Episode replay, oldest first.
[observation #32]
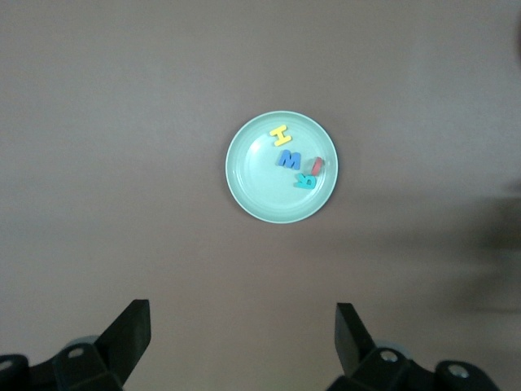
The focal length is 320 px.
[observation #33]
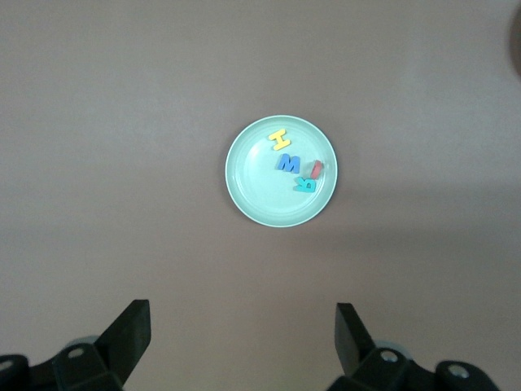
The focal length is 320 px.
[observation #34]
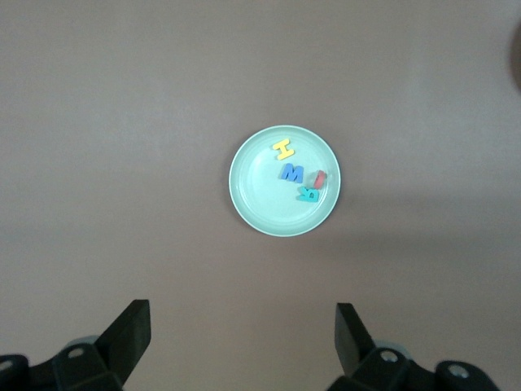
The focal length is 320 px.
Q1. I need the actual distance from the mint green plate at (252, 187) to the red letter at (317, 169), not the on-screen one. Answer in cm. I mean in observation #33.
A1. 12.3 cm

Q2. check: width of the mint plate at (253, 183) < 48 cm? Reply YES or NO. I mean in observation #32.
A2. YES

